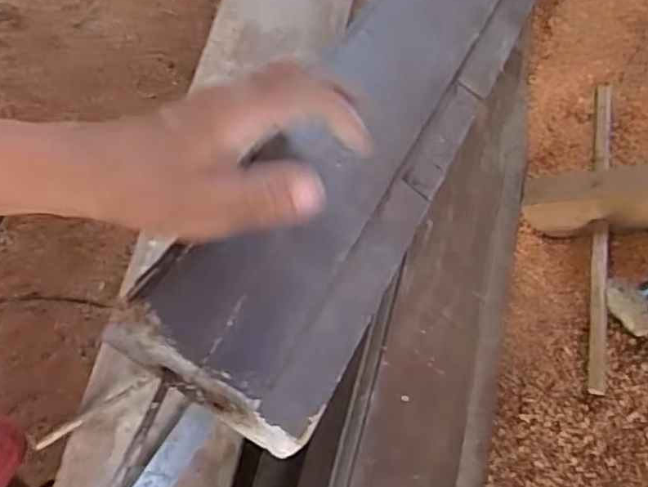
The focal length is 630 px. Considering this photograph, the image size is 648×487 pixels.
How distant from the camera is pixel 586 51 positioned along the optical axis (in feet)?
2.254

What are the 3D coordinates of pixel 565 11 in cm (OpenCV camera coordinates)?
(28.3, -27.2, 73.0)

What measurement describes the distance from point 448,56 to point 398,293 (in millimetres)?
210

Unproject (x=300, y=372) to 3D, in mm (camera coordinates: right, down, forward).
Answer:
(-14, 74, 363)

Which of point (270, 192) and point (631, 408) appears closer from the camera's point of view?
point (270, 192)

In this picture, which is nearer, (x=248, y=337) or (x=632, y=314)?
(x=248, y=337)

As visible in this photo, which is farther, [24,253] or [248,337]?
[24,253]

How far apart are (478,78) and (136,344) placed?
0.364m

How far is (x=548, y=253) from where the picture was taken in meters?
0.599

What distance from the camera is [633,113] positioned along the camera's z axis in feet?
2.068

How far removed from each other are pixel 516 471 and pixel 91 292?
978 mm

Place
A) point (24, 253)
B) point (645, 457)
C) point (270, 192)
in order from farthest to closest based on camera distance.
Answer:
point (24, 253) → point (645, 457) → point (270, 192)

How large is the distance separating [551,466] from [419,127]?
11.02 inches

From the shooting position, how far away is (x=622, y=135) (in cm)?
61.9

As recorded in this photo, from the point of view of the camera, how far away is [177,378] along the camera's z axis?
1.174 ft

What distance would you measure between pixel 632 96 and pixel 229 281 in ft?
1.643

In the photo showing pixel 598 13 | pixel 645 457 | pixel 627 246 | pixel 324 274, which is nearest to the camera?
pixel 324 274

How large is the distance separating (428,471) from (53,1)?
58.68 inches

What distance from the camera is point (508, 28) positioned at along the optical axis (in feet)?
1.926

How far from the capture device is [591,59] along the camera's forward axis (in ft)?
2.230

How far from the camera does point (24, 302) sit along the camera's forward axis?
1.216m

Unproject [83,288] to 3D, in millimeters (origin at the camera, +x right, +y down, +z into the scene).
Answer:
(-472, 87, 1250)

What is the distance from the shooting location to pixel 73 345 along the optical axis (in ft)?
3.990
